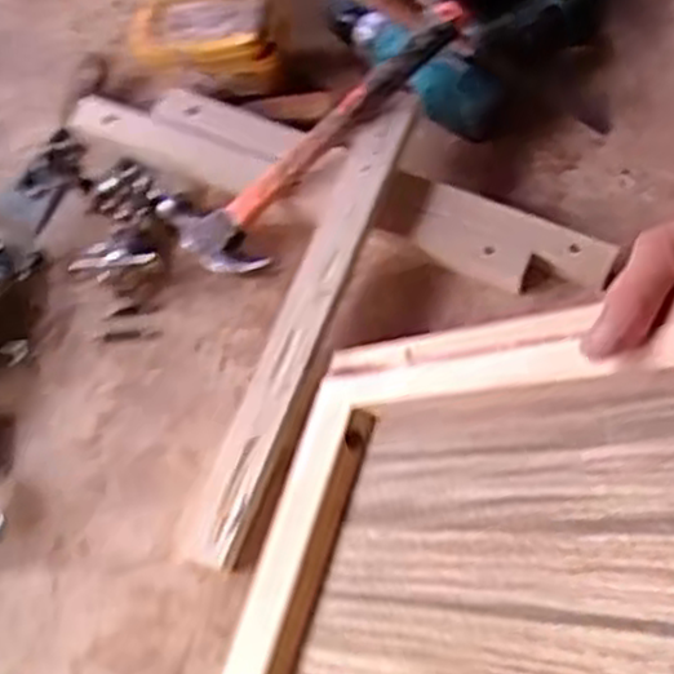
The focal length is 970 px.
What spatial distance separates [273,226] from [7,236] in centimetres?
20.2

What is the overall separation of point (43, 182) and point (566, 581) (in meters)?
0.56

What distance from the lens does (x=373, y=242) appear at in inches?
29.38

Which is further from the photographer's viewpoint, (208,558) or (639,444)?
(208,558)

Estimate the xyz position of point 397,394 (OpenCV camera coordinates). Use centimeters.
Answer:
(3.4, 3.3, 54.6)

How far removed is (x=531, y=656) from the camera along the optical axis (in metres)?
0.40

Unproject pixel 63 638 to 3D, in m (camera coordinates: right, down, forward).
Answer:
(-0.175, 0.196, 0.648)

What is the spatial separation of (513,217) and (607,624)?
42.0cm

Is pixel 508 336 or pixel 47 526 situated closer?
pixel 508 336

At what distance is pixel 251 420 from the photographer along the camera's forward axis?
0.67 meters

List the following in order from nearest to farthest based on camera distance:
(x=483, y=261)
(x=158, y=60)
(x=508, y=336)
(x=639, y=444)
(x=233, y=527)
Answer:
(x=639, y=444) → (x=508, y=336) → (x=233, y=527) → (x=483, y=261) → (x=158, y=60)

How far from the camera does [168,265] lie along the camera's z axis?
77.3 cm

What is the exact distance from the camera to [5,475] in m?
0.70

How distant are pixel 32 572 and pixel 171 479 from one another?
10.6 centimetres

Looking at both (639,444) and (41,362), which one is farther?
(41,362)

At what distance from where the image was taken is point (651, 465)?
0.39 metres

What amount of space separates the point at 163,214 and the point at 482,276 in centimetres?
25.1

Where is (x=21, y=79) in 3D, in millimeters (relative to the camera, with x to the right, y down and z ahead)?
(-261, -215, 883)

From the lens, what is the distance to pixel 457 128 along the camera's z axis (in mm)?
790

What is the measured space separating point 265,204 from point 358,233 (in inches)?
3.40

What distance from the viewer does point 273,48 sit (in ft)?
2.61

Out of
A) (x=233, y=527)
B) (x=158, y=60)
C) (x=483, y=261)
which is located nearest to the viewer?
(x=233, y=527)

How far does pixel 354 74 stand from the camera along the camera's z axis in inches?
33.11
